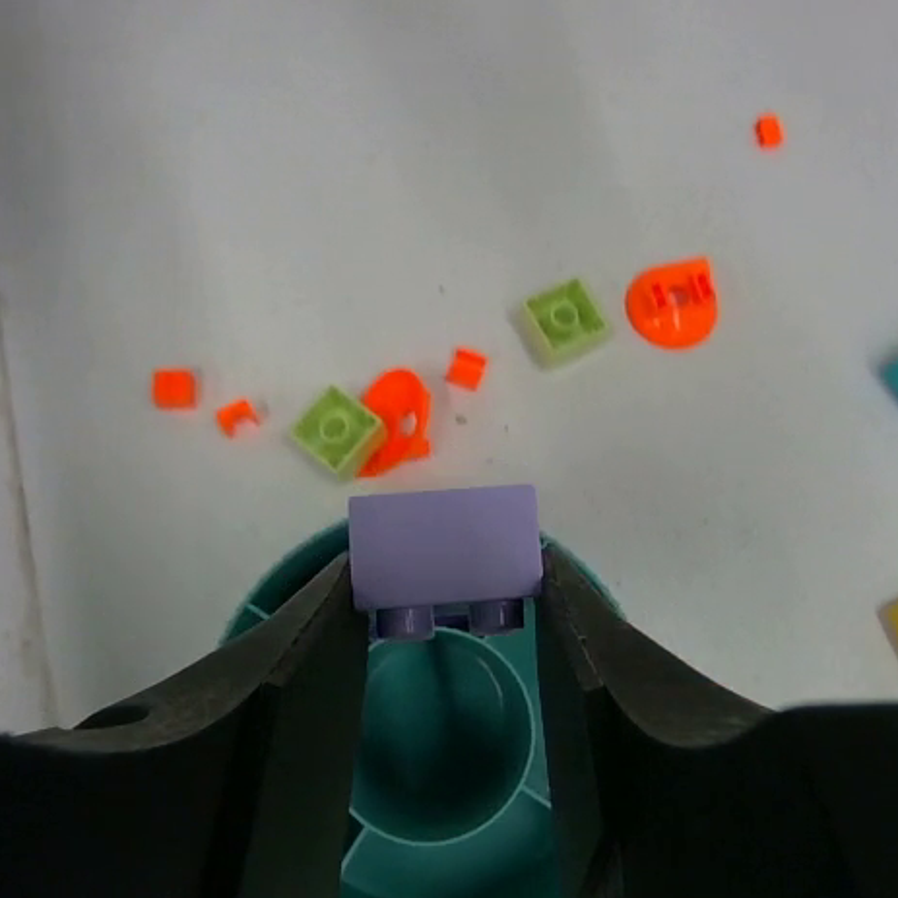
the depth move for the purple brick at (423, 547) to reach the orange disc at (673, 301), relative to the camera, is farther
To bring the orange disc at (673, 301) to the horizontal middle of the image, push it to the left.
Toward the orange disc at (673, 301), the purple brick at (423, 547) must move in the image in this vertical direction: up.
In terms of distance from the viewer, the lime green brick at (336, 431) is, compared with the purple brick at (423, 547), farther.
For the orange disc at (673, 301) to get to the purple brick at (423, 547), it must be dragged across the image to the left.
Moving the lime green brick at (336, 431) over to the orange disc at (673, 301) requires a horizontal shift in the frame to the right.
